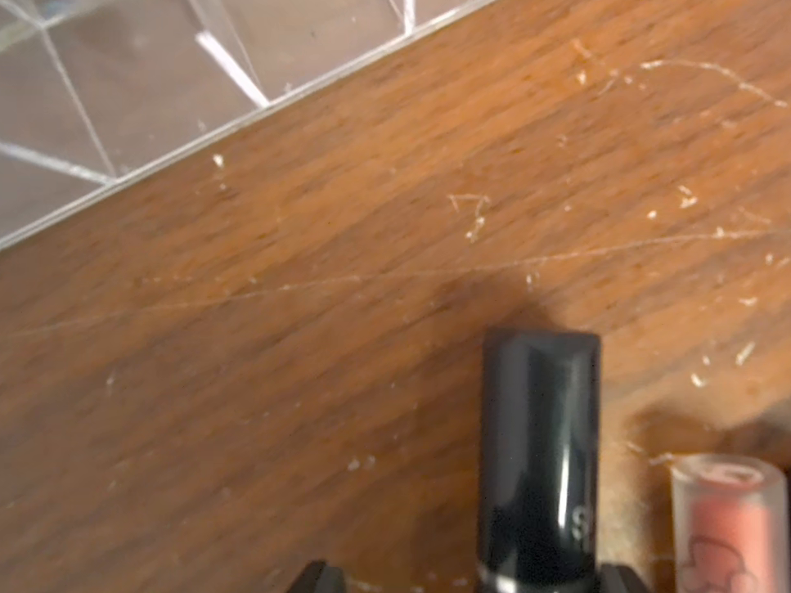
sideways and up-down TCP shift to the black lipstick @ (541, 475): Right 12 millimetres / up 20 millimetres
the frosted pink tube vertical alignment error from the gripper axis, hand camera: Up 4 millimetres
lateral move to align with the frosted pink tube: Right 44 millimetres
